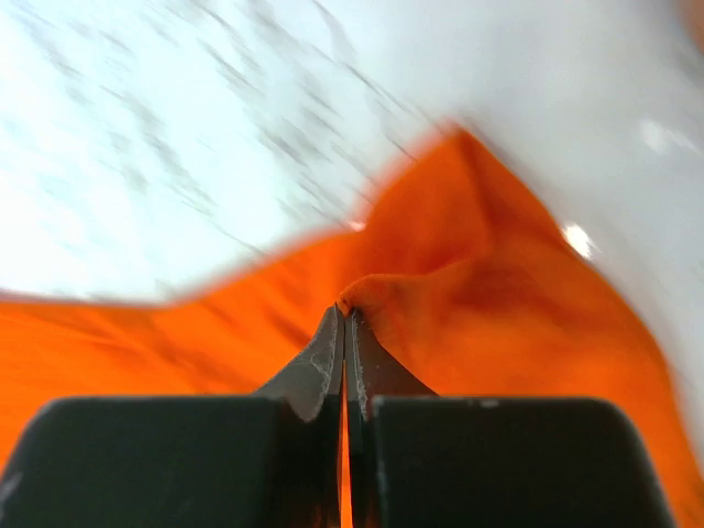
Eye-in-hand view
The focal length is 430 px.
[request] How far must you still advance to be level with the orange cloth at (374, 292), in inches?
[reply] Close to 0.8 in.
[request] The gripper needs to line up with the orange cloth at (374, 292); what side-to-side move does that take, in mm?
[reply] Should be 12 mm to the right.
